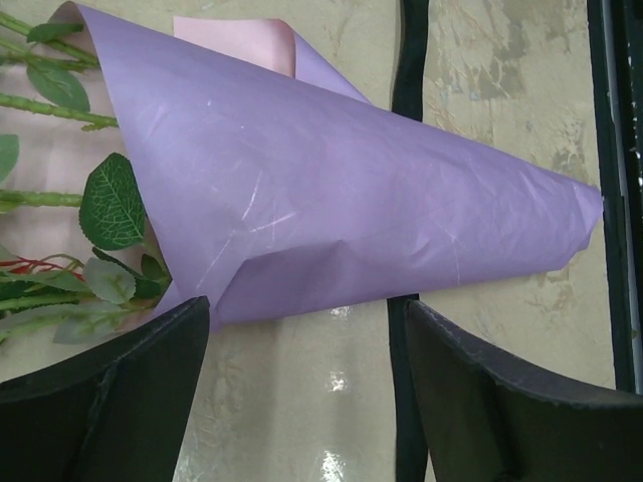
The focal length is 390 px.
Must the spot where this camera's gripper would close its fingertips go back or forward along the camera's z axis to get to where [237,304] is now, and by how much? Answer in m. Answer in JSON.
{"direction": "forward", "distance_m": 0.028}

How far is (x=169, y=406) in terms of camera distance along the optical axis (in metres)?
0.109

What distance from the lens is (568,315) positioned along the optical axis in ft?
0.976

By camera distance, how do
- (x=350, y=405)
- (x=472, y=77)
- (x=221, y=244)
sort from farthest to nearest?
(x=472, y=77) → (x=350, y=405) → (x=221, y=244)

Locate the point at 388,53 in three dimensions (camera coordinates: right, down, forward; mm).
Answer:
(44, -139, 284)

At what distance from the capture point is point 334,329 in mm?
243

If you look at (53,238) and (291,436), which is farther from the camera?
(291,436)

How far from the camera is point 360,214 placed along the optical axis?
0.622 feet

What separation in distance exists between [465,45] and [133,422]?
0.331 m

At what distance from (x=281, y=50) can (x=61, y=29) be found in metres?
0.124

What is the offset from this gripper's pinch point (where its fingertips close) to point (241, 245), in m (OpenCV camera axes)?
(-0.028, -0.024, 0.016)

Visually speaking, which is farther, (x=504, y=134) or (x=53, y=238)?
(x=504, y=134)

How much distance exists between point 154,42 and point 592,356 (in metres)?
0.355

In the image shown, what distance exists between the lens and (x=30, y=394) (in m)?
0.065

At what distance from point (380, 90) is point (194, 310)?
21.3 centimetres

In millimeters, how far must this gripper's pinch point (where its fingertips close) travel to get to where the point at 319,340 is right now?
98

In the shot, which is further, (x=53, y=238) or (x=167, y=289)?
(x=53, y=238)

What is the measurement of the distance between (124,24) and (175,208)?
0.281ft

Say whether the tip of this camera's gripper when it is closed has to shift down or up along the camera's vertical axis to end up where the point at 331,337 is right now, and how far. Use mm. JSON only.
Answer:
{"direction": "down", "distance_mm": 33}

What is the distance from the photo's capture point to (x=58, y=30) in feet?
0.661

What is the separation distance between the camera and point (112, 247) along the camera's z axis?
0.523 feet

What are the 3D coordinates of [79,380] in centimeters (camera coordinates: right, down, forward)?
(-4.8, 2.6, 7.5)

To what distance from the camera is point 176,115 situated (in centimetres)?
16.3

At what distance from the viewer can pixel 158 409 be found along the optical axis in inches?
4.04

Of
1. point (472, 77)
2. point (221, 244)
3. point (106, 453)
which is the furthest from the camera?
point (472, 77)

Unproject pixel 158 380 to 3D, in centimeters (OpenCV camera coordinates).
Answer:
(-4.5, 3.6, 10.2)

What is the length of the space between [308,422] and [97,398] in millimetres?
176
